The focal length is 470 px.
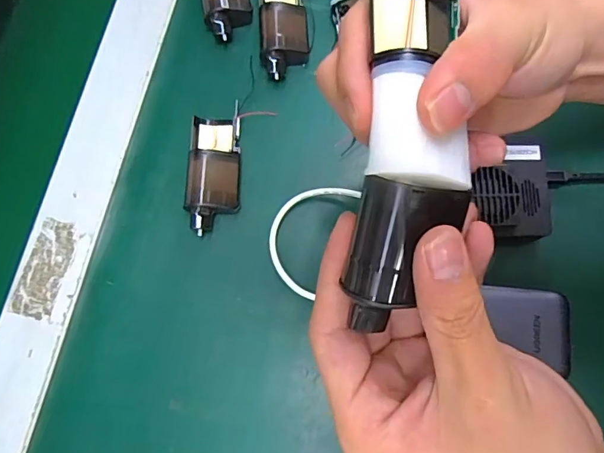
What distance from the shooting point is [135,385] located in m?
0.341

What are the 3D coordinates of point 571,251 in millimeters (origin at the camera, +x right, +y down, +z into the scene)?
(199, 19, 338)

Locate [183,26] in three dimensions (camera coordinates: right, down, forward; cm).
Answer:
(-9.6, -16.4, 38.6)

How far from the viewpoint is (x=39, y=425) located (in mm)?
340

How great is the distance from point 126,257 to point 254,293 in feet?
0.321

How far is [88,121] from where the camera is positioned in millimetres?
378

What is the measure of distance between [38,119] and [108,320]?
51.7 cm

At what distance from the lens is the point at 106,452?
334 millimetres

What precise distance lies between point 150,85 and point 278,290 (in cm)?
19.1

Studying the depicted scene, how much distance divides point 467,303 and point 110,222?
29.3 cm

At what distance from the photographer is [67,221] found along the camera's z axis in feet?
1.197

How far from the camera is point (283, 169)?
1.199 ft

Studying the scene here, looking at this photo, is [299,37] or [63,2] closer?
[299,37]

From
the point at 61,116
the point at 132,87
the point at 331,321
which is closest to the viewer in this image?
the point at 331,321

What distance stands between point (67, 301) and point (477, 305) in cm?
30.5

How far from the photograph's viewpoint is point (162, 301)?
0.350 meters

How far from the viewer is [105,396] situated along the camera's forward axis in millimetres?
340

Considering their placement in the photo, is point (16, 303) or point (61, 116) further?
point (61, 116)

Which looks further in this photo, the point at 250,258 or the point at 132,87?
the point at 132,87

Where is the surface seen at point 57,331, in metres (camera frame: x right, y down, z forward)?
(-0.171, 0.072, 0.350)

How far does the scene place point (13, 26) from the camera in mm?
644

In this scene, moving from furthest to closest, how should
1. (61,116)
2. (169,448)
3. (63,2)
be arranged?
1. (61,116)
2. (63,2)
3. (169,448)

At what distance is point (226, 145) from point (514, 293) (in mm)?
228
